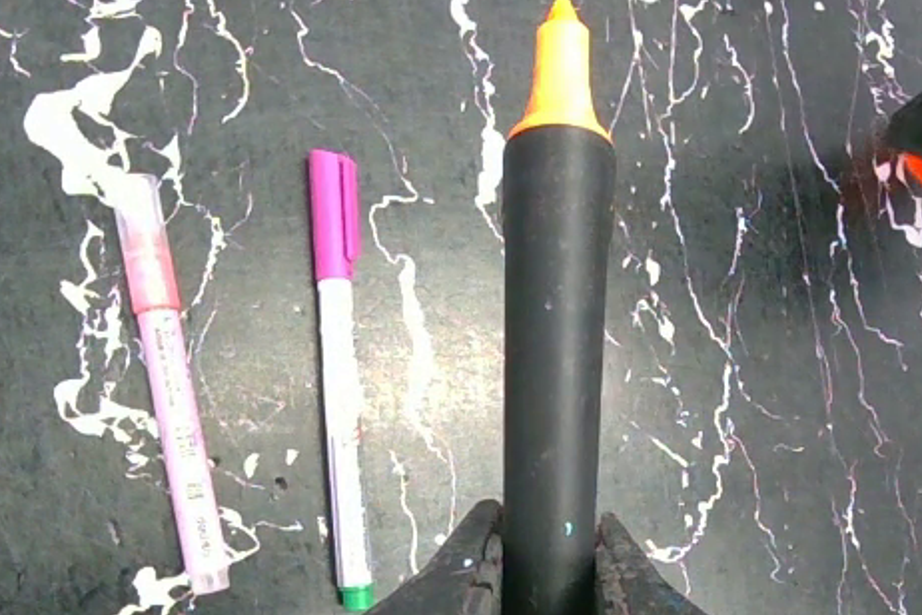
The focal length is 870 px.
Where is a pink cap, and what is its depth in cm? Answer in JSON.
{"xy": [138, 212], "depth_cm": 24.3}
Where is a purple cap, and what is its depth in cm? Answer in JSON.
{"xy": [332, 166], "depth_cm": 26.3}
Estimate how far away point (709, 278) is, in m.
0.326
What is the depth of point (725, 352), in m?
0.325
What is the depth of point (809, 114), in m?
0.351
